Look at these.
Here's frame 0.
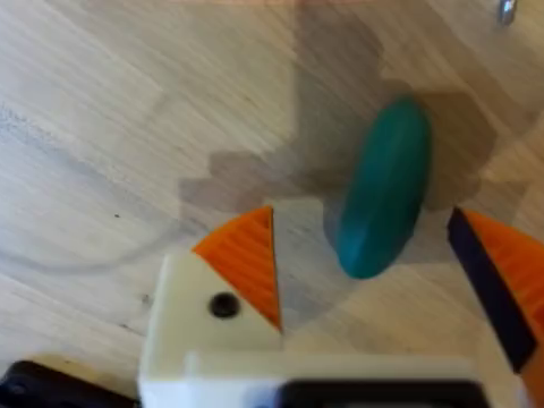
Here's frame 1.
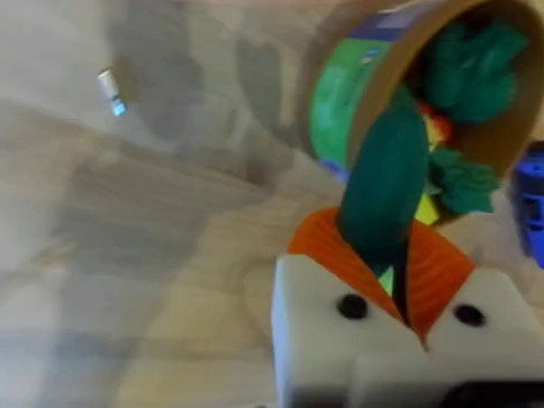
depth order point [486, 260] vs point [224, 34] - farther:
point [486, 260]
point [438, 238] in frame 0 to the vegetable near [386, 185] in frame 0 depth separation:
54 millimeters
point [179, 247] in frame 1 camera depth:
304 millimeters
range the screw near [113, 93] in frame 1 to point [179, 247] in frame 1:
118 millimeters
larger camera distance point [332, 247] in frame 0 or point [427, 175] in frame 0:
point [332, 247] in frame 0
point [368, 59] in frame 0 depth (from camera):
172 millimeters
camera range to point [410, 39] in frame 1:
209 millimeters
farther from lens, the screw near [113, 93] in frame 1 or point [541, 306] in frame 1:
point [541, 306] in frame 1
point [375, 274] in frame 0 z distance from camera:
202 millimeters
